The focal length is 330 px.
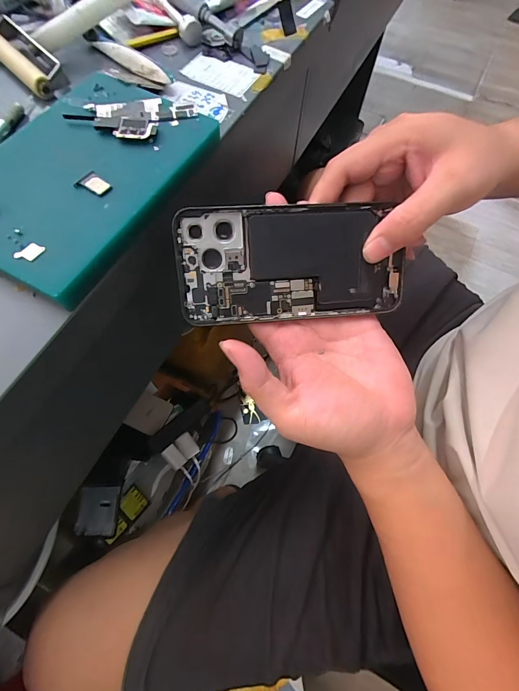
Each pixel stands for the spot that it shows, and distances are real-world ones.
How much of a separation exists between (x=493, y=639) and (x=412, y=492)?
9.9cm

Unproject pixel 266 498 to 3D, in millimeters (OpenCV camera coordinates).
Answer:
(7, 166, 358)

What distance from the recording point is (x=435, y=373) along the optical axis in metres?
0.31

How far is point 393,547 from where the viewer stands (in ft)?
0.78

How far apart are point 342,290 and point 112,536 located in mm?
579

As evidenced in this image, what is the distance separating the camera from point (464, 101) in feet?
4.79

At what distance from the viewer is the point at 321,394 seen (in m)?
0.22

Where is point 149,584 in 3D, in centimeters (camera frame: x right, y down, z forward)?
(-10.4, 22.8, 31.4)

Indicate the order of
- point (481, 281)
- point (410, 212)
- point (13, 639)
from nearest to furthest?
point (410, 212)
point (13, 639)
point (481, 281)

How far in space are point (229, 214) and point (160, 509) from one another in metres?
0.54

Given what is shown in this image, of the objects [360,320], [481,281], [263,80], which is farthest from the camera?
[481,281]

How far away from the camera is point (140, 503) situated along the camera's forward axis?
58.2 centimetres

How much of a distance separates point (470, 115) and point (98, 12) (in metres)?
1.70

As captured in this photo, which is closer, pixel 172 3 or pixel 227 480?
pixel 172 3

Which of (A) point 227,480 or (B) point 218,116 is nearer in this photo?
(B) point 218,116

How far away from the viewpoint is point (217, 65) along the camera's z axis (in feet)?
0.93

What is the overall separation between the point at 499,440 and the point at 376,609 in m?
0.20

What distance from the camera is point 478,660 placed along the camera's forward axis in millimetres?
212

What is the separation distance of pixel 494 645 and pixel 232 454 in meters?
0.68

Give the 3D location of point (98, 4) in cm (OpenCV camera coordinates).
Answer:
(-13.2, -27.9, 27.0)

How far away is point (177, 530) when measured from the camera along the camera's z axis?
1.244ft

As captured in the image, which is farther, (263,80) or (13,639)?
(13,639)

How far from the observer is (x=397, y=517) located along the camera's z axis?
230mm
